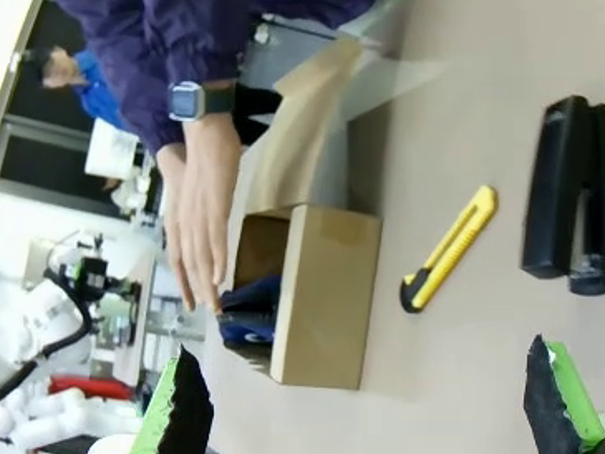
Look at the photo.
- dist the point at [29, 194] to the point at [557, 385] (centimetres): 659
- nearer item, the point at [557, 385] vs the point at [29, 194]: point at [557, 385]
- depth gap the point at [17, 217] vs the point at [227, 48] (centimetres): 534
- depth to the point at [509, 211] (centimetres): 43
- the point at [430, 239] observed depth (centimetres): 53
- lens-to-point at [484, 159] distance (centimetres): 47
